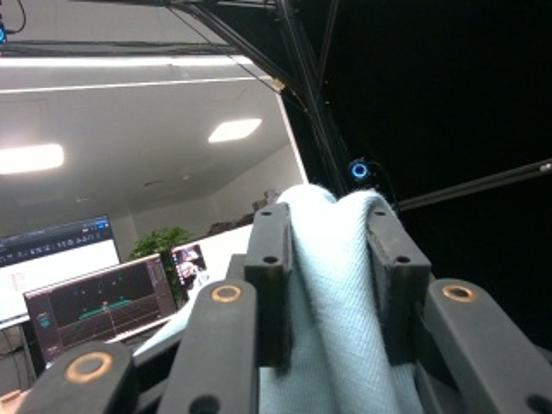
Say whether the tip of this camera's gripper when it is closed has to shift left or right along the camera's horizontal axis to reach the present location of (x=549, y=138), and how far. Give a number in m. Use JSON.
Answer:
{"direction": "right", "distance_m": 0.713}

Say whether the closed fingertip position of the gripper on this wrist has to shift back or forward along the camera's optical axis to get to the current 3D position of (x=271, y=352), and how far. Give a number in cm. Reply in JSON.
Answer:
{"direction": "back", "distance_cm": 2.7}

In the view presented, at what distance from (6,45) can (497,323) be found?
1.98m

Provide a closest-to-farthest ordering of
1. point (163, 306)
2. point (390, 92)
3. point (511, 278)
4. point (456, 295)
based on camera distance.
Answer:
point (456, 295) → point (511, 278) → point (390, 92) → point (163, 306)

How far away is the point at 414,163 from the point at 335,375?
1.36m

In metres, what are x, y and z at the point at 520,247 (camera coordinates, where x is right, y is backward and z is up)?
(0.746, -1.111, -0.124)

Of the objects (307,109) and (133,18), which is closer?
(307,109)

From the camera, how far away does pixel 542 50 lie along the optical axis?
91.8cm

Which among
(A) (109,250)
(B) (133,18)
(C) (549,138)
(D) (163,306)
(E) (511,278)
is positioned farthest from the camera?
(A) (109,250)

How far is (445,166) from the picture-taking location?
123.4 cm

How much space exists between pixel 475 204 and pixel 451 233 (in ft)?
0.48

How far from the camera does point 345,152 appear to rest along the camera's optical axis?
155.5cm

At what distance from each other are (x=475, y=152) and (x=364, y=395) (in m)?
1.24

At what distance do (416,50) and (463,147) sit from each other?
35.0cm

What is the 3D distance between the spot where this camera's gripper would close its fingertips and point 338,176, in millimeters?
1439

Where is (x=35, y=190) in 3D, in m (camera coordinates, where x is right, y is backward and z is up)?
(-2.953, -4.652, 0.201)

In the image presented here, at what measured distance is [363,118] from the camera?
4.815 feet

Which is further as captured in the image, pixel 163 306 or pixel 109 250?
pixel 109 250

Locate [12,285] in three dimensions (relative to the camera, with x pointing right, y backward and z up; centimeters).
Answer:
(-283.0, -408.2, -84.7)

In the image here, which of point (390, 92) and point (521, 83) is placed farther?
point (390, 92)

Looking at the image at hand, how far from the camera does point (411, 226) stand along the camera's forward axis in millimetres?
1432

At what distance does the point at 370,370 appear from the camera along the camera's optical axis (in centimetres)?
8.0

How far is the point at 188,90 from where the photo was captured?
3.72 m

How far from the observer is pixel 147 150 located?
469.8 centimetres

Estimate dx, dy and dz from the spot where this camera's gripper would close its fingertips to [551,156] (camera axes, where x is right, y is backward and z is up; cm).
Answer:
(72.4, -85.8, 14.3)

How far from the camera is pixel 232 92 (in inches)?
159.41

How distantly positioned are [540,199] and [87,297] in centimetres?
186.9
